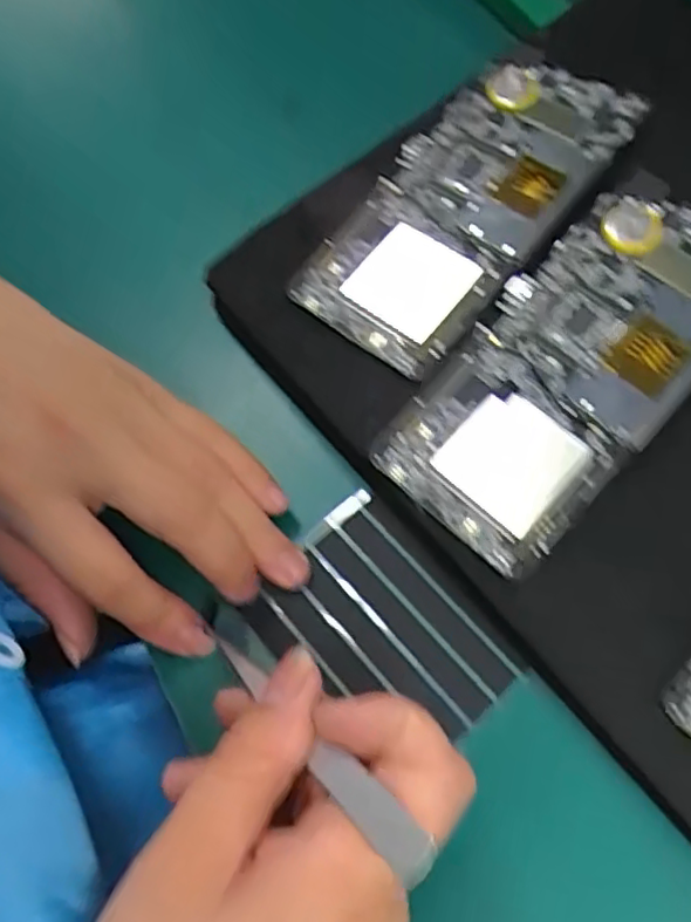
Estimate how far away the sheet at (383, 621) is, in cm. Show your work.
Endpoints: (309, 548), (474, 726)
True span ≈ 8.8 cm
Span in the image = √((474 − 309)² + (726 − 548)²) = 243 px
Focal length ≈ 740 px
Distance = focal length × true span ÷ span in the image = 740 × 8.8 ÷ 243 = 26.8 cm
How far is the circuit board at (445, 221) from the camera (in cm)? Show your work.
Endpoints: (577, 75), (351, 340)
True span ≈ 14.6 cm
Span in the image = √((577 − 351)² + (340 − 75)²) = 348 px
Distance = focal length × true span ÷ span in the image = 740 × 14.6 ÷ 348 = 31.0 cm
